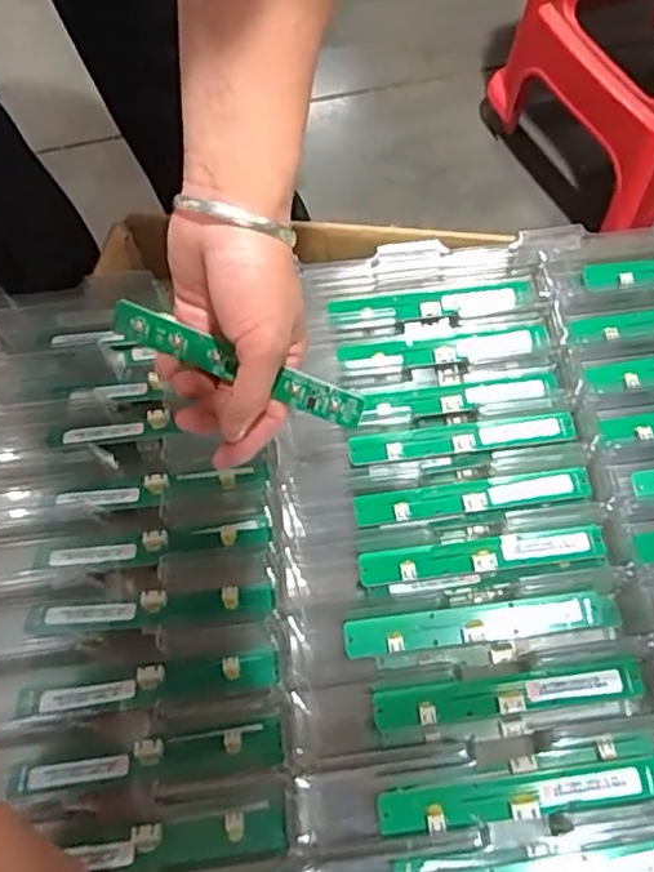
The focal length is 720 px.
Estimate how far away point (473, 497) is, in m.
0.42
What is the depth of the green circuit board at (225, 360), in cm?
36.9
